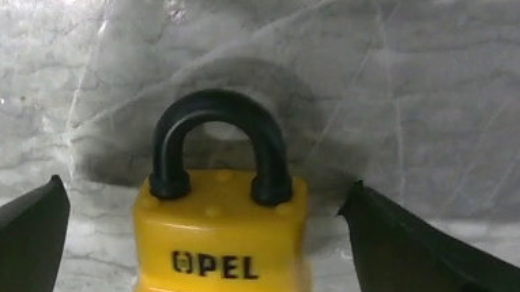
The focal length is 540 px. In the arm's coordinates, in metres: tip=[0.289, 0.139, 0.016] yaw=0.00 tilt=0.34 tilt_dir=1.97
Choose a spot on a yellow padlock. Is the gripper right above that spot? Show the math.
Yellow padlock: at (222, 261)
Where the gripper would land: (205, 194)
Gap right in the image ≈ 0.007 m
Gap up in the image ≈ -0.004 m
Image right, in the arm's axes = (cos(yaw), sin(yaw)) = (cos(0.00), sin(0.00)) = (1.000, 0.000)
Image up, in the arm's axes = (-sin(yaw), cos(yaw)) = (0.000, 1.000)
Move = gap right × image right + gap up × image up = 0.007 × (1.000, 0.000) + (-0.004) × (0.000, 1.000) = (0.007, -0.004) m
Goal = tip + move = (0.289, 0.139) + (0.007, -0.004) = (0.296, 0.135) m
Length of the move = √(0.007² + (-0.004)²) = 0.008 m
Lined up (within 0.02 m)? 0.008 < 0.02, so yes
